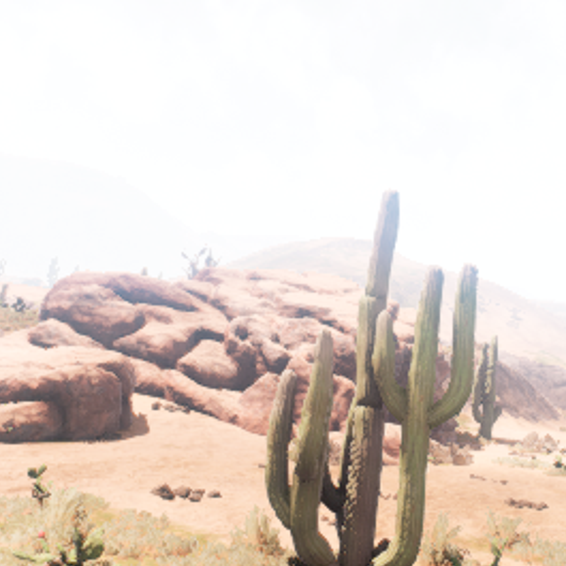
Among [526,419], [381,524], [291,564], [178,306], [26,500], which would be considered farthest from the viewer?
[526,419]

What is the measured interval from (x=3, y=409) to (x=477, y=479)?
343 inches

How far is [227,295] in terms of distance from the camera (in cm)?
2162

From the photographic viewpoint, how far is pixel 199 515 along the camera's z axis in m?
9.05

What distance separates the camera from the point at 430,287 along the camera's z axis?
685 centimetres

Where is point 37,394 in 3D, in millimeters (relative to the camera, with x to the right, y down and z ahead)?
(-4116, 1859, 13521)

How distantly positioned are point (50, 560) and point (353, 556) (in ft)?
8.58

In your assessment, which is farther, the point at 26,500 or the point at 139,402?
the point at 139,402

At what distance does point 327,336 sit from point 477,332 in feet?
218

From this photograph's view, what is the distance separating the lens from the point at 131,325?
64.0ft

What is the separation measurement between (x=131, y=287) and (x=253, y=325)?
4.04m

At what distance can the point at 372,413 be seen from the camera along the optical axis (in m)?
7.10

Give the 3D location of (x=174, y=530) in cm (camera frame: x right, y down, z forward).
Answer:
(-107, 266, 828)

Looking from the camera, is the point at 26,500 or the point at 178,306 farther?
the point at 178,306

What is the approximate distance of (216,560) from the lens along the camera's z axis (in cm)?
690

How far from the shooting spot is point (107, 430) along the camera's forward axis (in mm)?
14257

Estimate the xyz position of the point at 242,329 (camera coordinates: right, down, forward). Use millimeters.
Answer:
(-901, 1215, 19574)

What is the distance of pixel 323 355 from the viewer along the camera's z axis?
6.50 meters

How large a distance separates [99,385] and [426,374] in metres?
8.71

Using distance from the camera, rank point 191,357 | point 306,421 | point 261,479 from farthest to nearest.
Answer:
point 191,357 → point 261,479 → point 306,421

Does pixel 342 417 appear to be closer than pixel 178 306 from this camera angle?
Yes

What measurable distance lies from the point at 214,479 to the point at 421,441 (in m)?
5.32

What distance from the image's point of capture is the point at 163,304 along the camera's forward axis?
68.9ft
